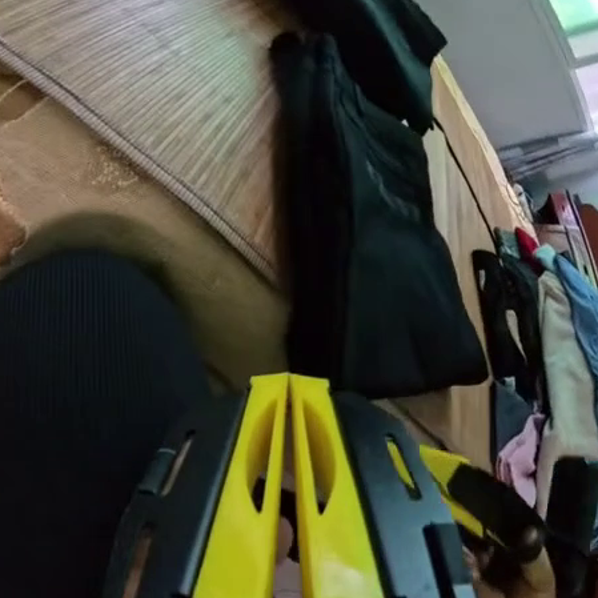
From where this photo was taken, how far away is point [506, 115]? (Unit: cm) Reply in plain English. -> From the viewpoint of this photo, point [506, 115] is 311.1 cm away.
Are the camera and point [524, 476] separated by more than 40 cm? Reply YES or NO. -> YES
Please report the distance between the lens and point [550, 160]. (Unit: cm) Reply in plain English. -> The distance between the lens and point [550, 160] is 314.2 cm.
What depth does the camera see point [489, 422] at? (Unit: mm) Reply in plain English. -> Point [489, 422] has a depth from the camera of 835 mm.
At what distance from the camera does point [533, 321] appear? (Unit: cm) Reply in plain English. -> The range from the camera to point [533, 321] is 116.5 cm.
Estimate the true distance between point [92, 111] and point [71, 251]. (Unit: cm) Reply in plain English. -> Measured in 3D, the distance from point [92, 111] to point [71, 251] is 11.6 cm.
